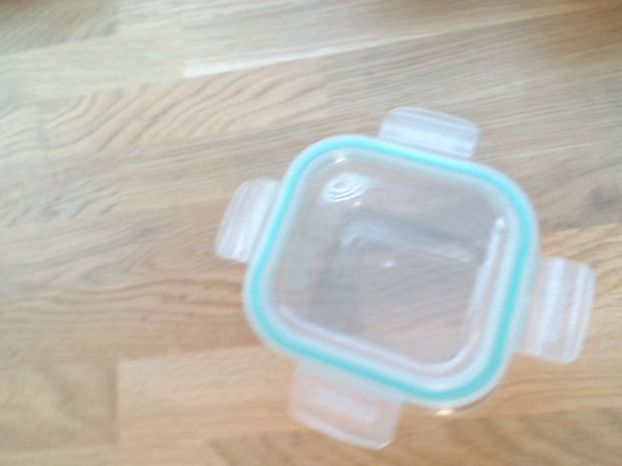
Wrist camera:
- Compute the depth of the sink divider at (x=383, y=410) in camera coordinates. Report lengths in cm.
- I don't see any sink divider in this image.
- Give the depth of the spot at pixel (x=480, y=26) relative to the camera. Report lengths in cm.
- 39.2 centimeters
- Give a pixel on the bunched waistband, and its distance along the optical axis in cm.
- No bunched waistband in view, so I can't say.
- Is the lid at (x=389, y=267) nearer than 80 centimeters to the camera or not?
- Yes
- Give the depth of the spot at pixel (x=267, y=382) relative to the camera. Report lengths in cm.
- 33.2 centimeters
